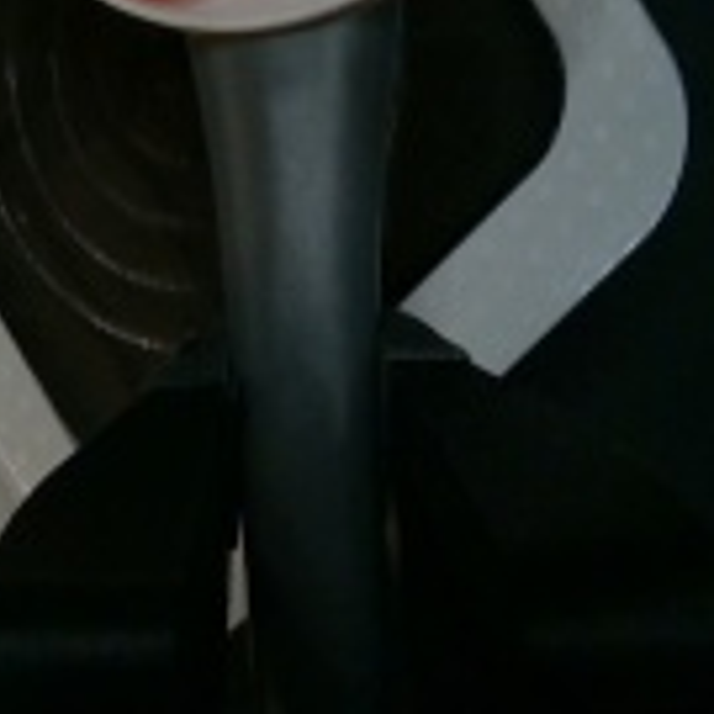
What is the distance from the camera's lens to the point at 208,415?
0.339 feet

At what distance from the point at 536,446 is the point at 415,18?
87mm

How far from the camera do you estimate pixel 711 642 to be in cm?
7.8

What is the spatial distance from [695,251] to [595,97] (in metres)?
0.03

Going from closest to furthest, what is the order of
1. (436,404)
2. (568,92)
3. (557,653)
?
(557,653), (436,404), (568,92)

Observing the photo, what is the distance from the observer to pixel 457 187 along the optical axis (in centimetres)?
16.4

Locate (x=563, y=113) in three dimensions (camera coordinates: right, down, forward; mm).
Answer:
(38, -34, 159)

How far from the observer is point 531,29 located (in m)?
0.16

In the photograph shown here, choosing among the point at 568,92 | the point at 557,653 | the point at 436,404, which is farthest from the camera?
the point at 568,92

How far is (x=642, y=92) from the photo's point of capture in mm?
156

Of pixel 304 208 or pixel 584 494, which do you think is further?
pixel 304 208

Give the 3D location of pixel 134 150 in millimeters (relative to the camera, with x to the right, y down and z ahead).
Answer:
(-47, -33, 169)

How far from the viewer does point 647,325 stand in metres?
0.17

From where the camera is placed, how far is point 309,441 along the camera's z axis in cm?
11.6

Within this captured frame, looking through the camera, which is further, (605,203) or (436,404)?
(605,203)

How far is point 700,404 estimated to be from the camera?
0.17 meters

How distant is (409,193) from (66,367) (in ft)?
0.26

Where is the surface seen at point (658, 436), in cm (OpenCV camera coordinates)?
(5.8, 1.1, 17.2)

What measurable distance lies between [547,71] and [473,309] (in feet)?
0.12

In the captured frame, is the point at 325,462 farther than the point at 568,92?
No

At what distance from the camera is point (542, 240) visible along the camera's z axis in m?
0.16
